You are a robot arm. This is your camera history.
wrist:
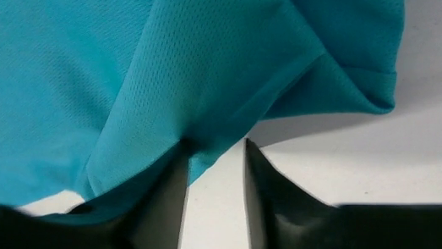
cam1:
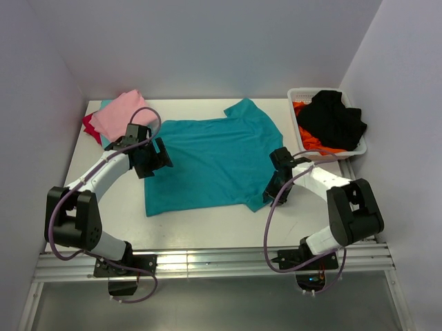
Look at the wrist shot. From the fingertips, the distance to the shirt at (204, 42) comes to 6.0cm.
